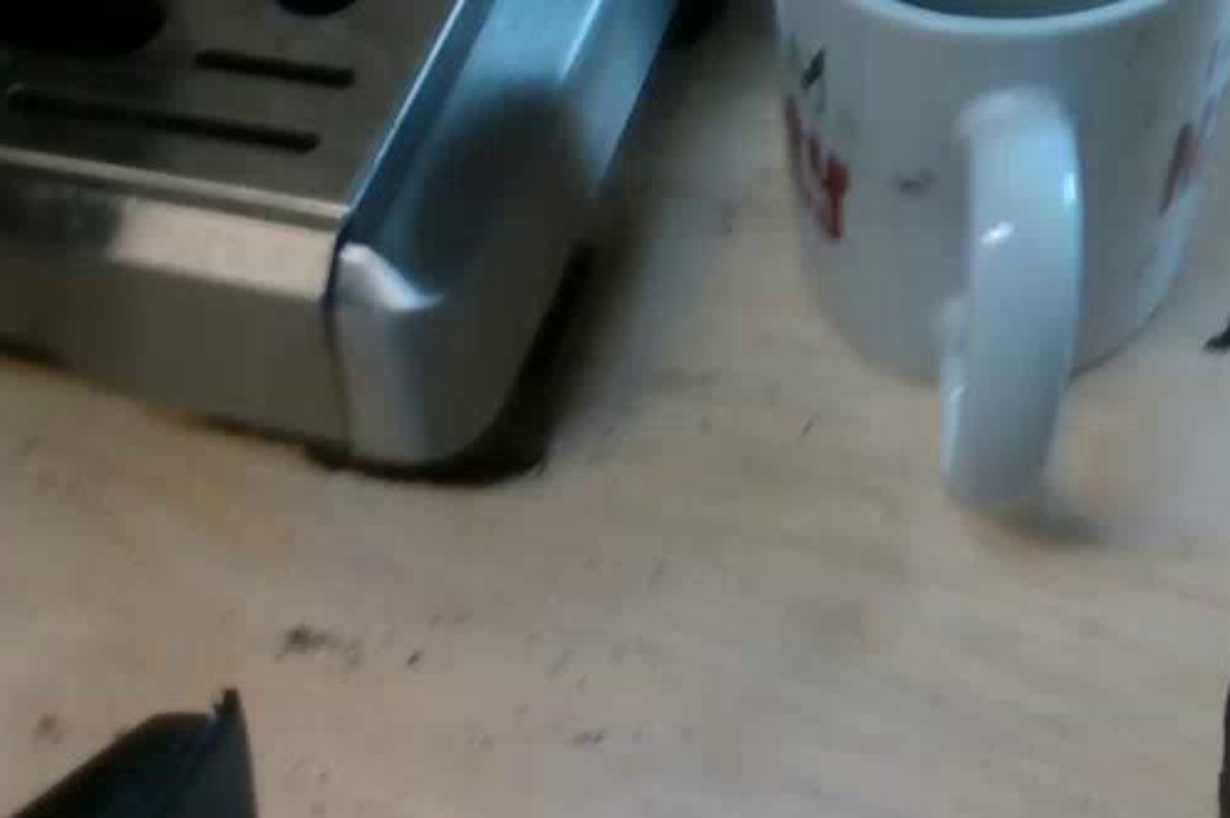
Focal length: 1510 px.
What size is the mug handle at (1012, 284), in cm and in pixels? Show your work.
True size ~ 7.0 cm
Opposite edges: (993, 506), (1030, 91)
Apparent size = sqrt((1030 - 993)**2 + (506 - 91)**2) = 417 px
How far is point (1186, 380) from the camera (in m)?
0.31
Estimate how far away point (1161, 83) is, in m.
0.24
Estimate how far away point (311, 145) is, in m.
0.29
